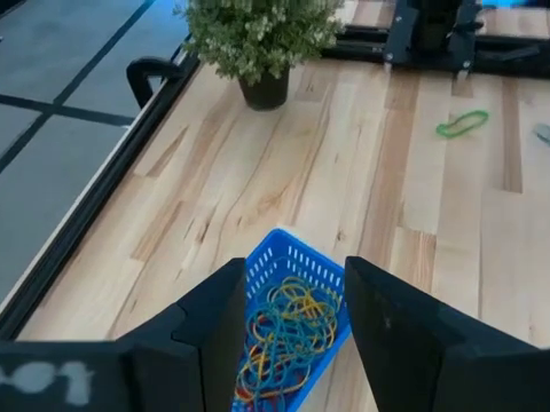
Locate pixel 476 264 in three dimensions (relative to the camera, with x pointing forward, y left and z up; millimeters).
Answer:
(389, -209, -61)

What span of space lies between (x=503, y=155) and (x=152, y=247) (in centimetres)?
44.6

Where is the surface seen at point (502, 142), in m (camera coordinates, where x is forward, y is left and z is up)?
(0.479, -0.290, 0.081)

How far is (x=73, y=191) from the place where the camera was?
1.61 m

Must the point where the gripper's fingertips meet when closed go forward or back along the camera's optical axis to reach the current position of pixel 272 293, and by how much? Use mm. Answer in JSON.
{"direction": "forward", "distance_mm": 273}

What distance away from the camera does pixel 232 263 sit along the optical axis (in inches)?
3.87

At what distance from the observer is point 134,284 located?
40.9 cm

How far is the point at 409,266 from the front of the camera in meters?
0.39

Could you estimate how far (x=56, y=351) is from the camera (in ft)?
0.11

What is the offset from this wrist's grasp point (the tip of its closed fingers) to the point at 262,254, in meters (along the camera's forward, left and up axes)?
(0.255, 0.019, -0.028)

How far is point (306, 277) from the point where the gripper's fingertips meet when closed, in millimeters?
276

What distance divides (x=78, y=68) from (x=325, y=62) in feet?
6.82

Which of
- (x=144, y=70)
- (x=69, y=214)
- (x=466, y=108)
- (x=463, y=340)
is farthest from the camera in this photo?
(x=144, y=70)

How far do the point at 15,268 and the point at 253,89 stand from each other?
1.38 m

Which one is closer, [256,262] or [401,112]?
[256,262]

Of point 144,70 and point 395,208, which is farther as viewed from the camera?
point 144,70

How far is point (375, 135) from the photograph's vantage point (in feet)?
1.66

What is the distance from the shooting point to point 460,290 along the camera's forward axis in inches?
14.77

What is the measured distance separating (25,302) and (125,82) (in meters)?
1.90

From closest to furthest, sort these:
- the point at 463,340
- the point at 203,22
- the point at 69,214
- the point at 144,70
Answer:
the point at 463,340 < the point at 203,22 < the point at 69,214 < the point at 144,70

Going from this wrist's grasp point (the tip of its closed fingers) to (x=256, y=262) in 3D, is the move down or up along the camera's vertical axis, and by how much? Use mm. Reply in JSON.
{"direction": "down", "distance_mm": 35}

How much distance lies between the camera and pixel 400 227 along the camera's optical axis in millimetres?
422

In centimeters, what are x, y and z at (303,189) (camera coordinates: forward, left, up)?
(46.6, -3.5, 2.1)

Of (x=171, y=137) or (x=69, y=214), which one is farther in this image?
(x=171, y=137)

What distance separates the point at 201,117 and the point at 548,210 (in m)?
0.46

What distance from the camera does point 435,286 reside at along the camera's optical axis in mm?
379

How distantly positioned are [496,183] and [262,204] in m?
0.28
